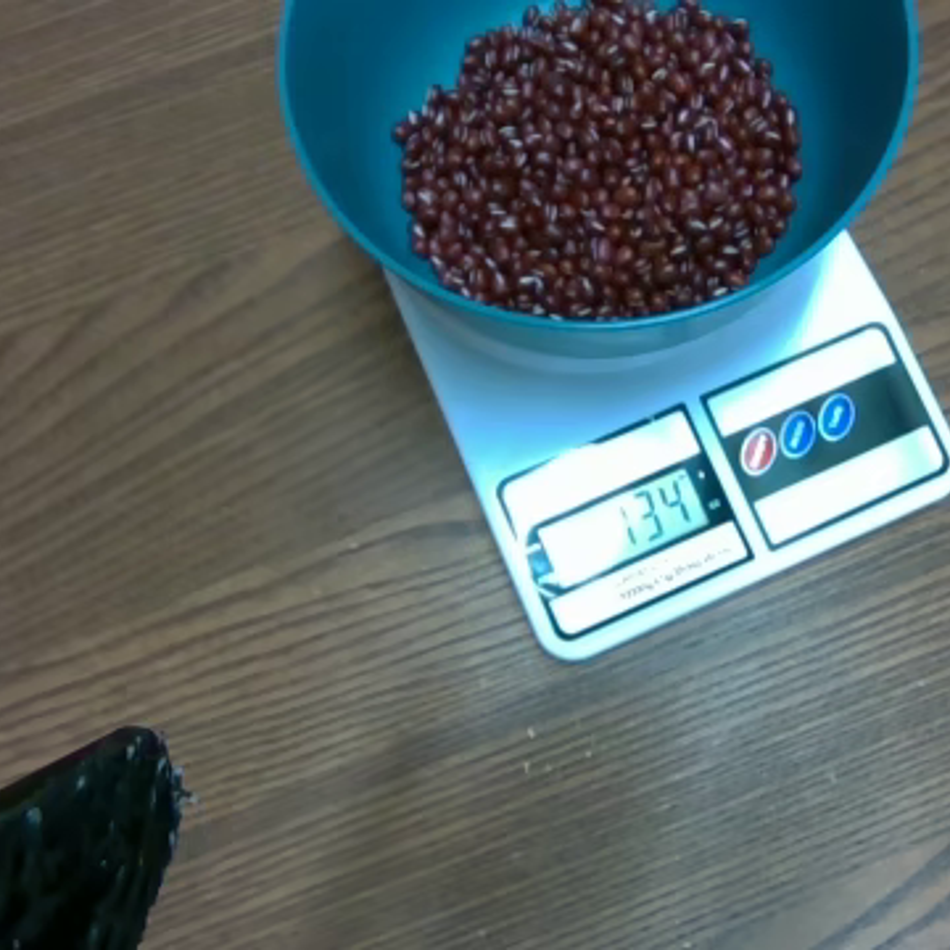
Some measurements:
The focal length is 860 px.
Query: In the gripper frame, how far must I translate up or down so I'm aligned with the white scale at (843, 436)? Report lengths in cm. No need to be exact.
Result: 4 centimeters down.
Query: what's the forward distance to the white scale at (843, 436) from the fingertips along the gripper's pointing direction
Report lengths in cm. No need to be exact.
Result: About 19 centimeters.
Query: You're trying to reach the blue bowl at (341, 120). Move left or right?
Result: Left.
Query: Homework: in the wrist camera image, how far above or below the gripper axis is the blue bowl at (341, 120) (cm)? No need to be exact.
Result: 6 centimeters up.
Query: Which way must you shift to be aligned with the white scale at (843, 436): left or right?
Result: Right.
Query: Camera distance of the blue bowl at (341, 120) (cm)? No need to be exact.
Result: About 25 centimeters.
